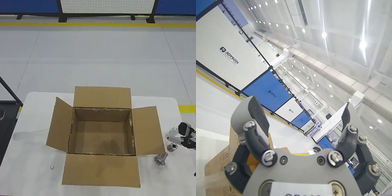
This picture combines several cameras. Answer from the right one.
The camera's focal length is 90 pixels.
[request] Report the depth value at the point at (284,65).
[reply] 13.98 m
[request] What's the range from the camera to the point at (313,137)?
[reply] 7.29 m
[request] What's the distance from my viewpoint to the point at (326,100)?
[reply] 11.12 m
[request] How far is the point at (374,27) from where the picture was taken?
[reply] 4.86 m
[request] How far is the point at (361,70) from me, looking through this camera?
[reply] 7.38 m
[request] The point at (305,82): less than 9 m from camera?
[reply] no
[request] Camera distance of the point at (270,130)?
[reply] 2.58 m
